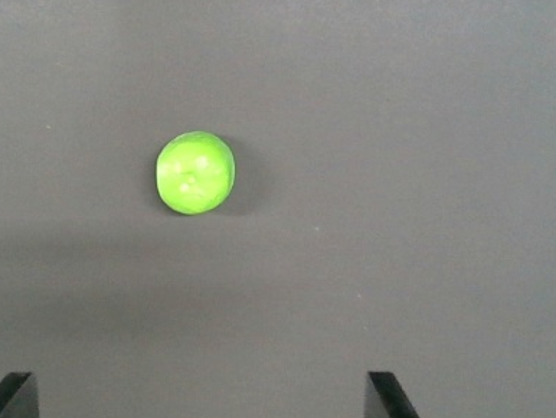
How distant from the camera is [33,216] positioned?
56.3cm

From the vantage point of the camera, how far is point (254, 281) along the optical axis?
1.944 feet

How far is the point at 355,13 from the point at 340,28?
19 millimetres

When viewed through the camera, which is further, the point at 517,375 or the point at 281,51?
the point at 517,375

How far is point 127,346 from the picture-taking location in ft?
1.978

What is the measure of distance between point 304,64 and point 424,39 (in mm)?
116

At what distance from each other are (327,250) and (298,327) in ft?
0.302

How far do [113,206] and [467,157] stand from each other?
36.2cm

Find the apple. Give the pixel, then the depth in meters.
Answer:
(196,173), 0.492 meters

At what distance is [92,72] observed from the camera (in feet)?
1.746

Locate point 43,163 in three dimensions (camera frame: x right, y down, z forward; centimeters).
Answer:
(-24.0, -4.7, 55.1)

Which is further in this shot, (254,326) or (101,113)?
(254,326)

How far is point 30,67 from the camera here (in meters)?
0.528

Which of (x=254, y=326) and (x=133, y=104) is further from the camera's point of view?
(x=254, y=326)

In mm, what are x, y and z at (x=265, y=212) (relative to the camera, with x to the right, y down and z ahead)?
(-14, 3, 576)

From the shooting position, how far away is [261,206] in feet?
1.882

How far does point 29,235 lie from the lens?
0.568 metres

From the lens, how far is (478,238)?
1.948ft
